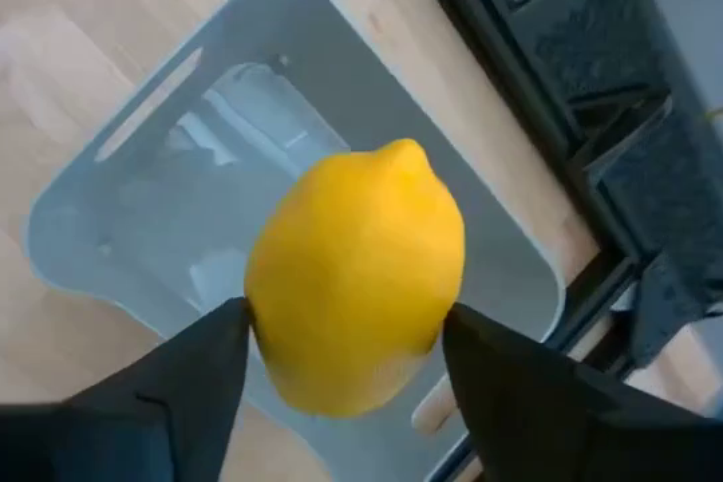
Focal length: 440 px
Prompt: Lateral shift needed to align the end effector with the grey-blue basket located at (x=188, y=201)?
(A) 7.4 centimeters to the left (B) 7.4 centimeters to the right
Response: A

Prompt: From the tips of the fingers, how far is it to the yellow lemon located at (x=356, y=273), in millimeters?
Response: 24 millimeters

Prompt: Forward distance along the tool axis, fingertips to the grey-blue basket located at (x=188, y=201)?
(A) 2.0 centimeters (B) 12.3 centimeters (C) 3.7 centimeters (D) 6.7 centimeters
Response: B

